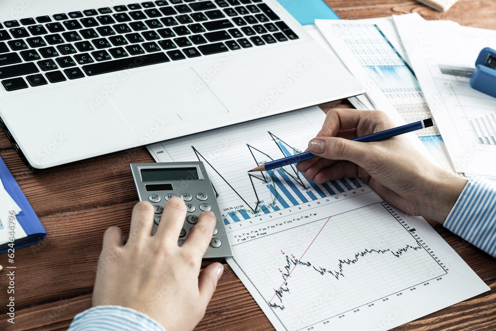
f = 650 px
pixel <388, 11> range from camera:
34 in
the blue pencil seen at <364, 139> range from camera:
23 in
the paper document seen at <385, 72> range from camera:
30 in
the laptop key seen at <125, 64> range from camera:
24 in
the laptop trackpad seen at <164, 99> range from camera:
24 in
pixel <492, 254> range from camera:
22 in
